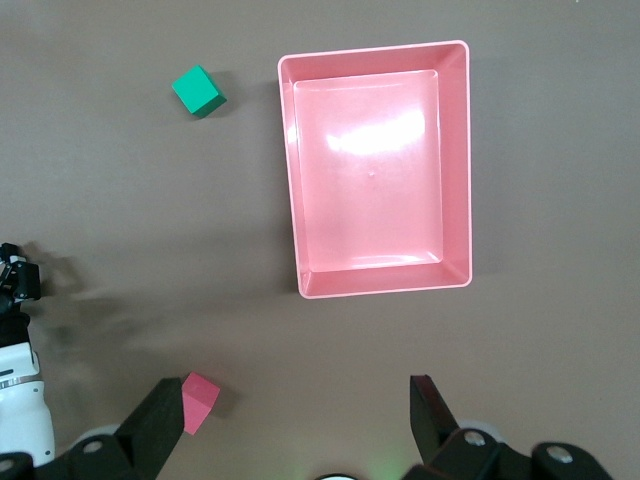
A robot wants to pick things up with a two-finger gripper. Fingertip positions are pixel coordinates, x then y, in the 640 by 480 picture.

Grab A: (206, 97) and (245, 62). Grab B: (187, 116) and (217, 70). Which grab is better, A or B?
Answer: B

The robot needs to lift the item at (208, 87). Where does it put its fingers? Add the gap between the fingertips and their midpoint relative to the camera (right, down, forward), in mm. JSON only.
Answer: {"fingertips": [[182, 107], [221, 79]], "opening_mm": 71, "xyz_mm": [-176, -216, 562]}

